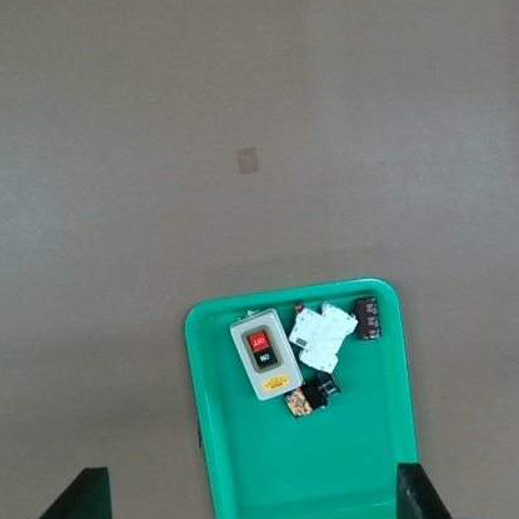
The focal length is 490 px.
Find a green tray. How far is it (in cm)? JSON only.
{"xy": [309, 480], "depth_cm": 63.8}
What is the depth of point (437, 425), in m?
0.64
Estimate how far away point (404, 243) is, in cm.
60.7
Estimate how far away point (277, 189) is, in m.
0.60
